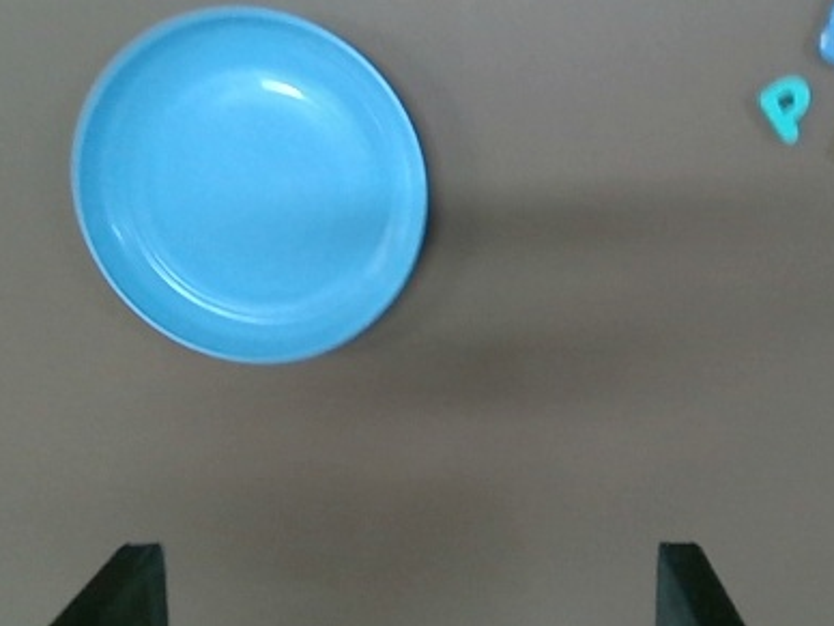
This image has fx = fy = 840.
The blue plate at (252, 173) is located 34.7 cm from the end effector's fingertips.
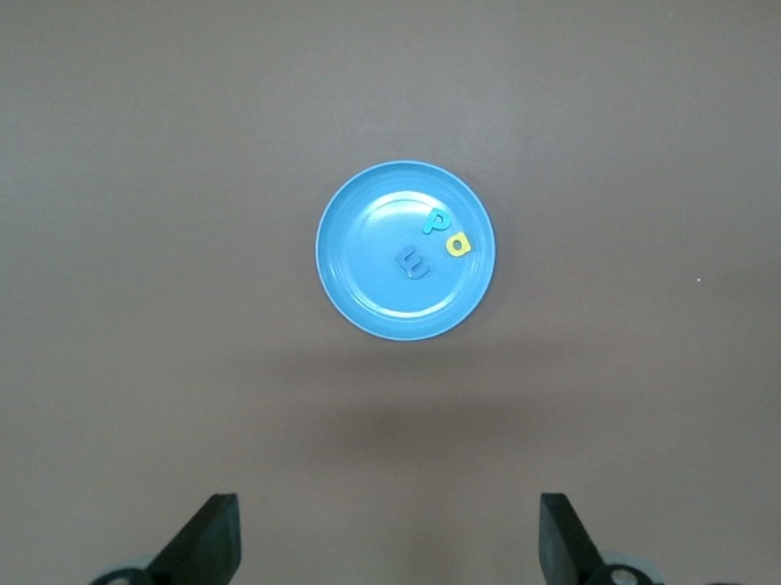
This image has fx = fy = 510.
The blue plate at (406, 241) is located 43.7 cm from the end effector's fingertips.
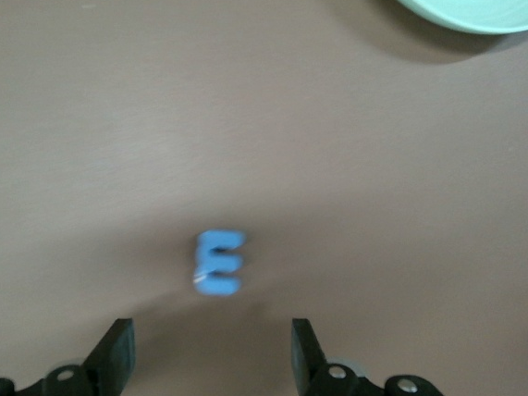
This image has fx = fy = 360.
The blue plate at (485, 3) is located 26.8 cm from the end effector's fingertips.
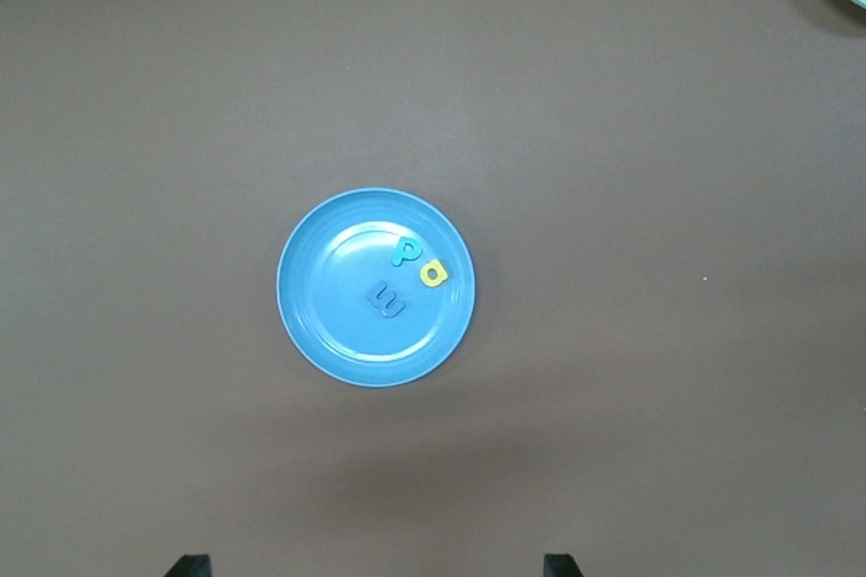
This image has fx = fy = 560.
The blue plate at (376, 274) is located 43.6 cm from the end effector's fingertips.
